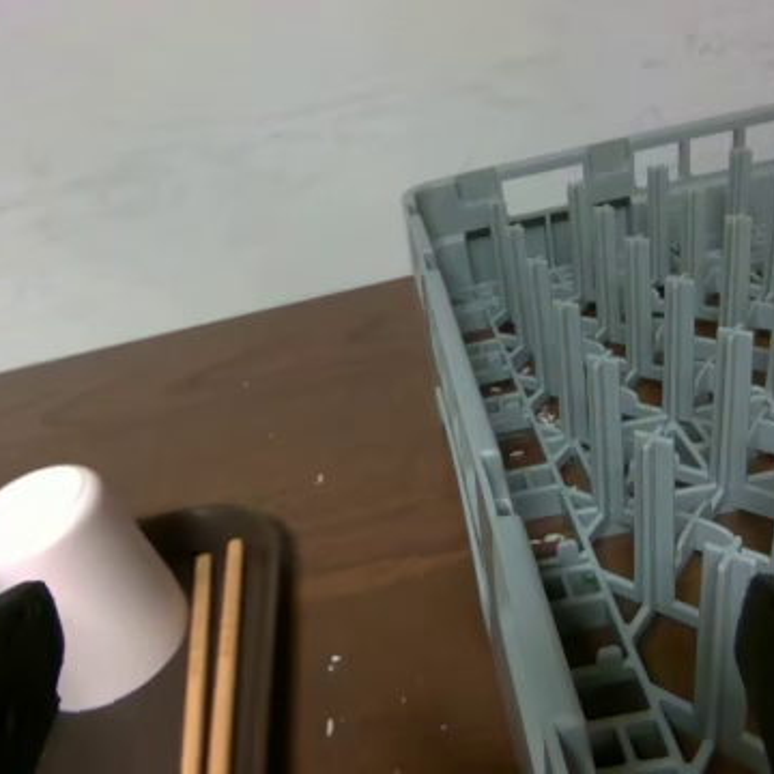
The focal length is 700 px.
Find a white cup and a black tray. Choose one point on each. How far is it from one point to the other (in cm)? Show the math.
White cup: pixel (52, 534), depth ≈ 26.6 cm
Black tray: pixel (119, 738), depth ≈ 27.7 cm
Difference in the image plane ≈ 8.7 cm
Depth difference = 27.7 − 26.6 = 1.1 cm
Straight-line distance = √(difference in the image plane² + depth difference²) = √(8.7² + 1.1²) = 8.8 cm
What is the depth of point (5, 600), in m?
0.085
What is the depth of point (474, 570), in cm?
31.7
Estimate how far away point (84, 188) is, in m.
0.556
